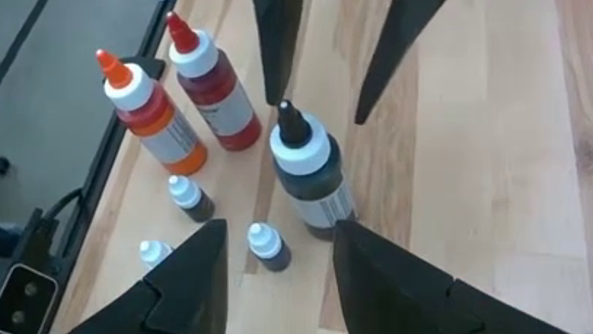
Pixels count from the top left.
Out of the red bottle at 213,88 and pixel 130,317, which one is the farther away?
The red bottle at 213,88.

Measure the orange bottle at 150,117 to the red bottle at 213,88, straight line. Measure in centimetres. Roughly is fine.
4 centimeters.

Which of these two is further from the camera: the orange bottle at 150,117, pixel 128,136?
Pixel 128,136.

Looking at this photo, what's the depth of pixel 552,253 in centimetres? Roughly is fine.
27 centimeters.

